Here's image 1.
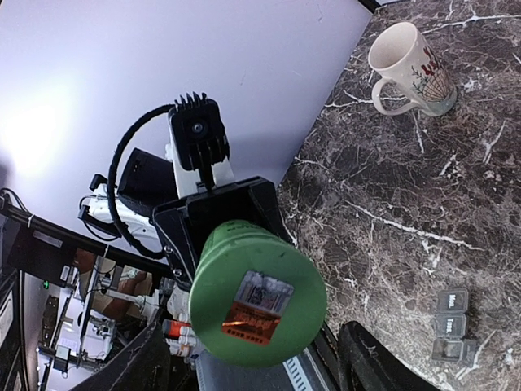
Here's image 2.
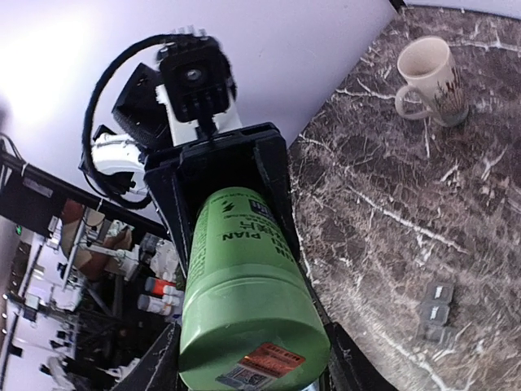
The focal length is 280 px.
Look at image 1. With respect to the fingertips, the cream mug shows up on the right side of the frame.
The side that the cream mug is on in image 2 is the right.
